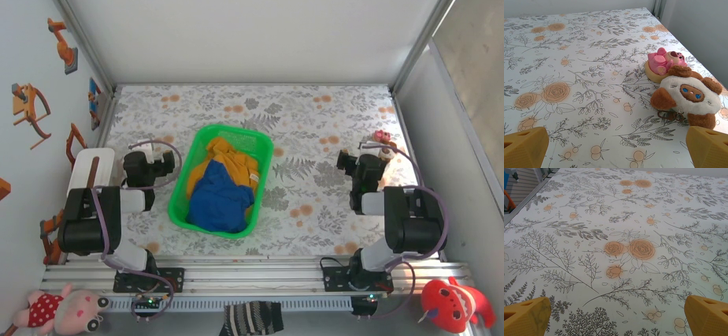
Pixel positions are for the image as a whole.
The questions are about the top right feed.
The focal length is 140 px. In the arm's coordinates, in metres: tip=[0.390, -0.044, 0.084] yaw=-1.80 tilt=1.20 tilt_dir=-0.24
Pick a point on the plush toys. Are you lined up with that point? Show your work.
Plush toys: at (686, 92)
Where the gripper would land, going straight down: (616, 161)
Offset right in the picture ≈ 0.085 m
Offset up in the picture ≈ 0.067 m
Picture right, in the arm's axes = (cos(yaw), sin(yaw)) = (cos(-1.80), sin(-1.80)) = (-0.227, -0.974)
Picture up, in the arm's axes = (-sin(yaw), cos(yaw)) = (0.974, -0.227)
Move = offset right · picture right + offset up · picture up = 0.085 · (-0.227, -0.974) + 0.067 · (0.974, -0.227) = (0.046, -0.098) m
Goal = tip + move = (0.390, -0.044) + (0.046, -0.098) = (0.436, -0.142) m
Length of the move = √(0.046² + (-0.098)²) = 0.108 m
Lined up (within 0.02 m)? 0.108 ≥ 0.02, so no
